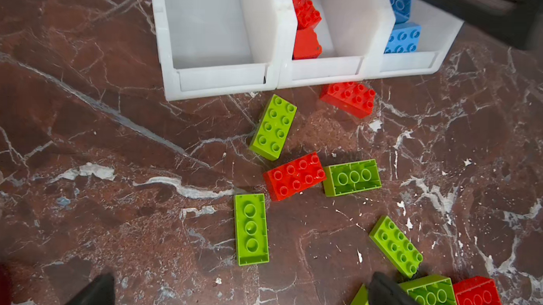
**Question:** Which direction, right or left, would a robot push the small lime brick near (271, 133) to get it to the blue lego near (405, 33)?
**Answer:** right

**Question:** OK, so which way does the small red lego near (349, 96) need to be slid to line up with the gripper, left or right in this view?
**Answer:** left

**Question:** Considering only the vertical axis of the image, is the small lime brick near (271, 133) down or up from the blue lego near (405, 33)?
**Answer:** down

**Question:** Image-space vertical direction needed to move the blue lego near (405, 33) onto the small red lego near (349, 96): up or down?
**Answer:** down

